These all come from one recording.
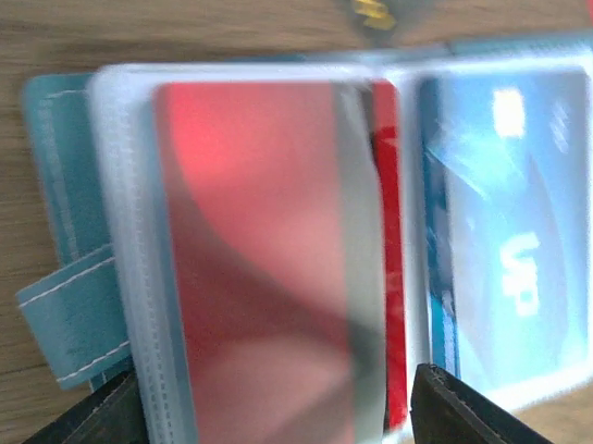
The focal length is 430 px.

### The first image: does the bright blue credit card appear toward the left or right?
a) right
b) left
a

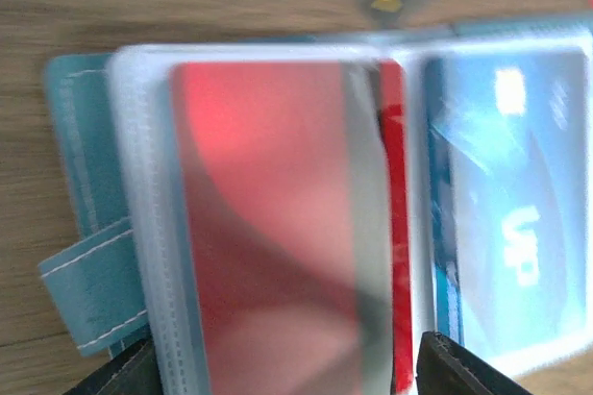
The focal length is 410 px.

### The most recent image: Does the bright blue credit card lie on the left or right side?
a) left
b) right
b

